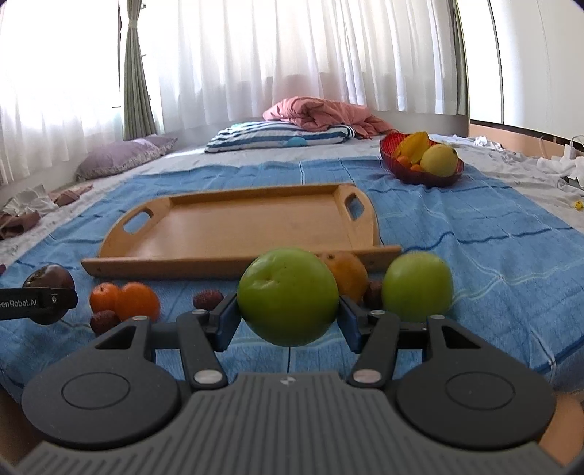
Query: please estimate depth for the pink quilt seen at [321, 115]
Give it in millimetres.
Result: Depth: 1177 mm.
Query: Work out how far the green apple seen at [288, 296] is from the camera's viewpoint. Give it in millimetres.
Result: The depth is 113 mm.
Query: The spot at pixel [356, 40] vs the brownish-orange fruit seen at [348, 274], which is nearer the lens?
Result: That's the brownish-orange fruit seen at [348, 274].
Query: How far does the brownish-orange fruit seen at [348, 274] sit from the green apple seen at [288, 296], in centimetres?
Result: approx 10.4 cm
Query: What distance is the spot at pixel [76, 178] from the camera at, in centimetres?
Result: Its depth is about 117.6 cm.
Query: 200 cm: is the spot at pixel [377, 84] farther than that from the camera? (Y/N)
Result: N
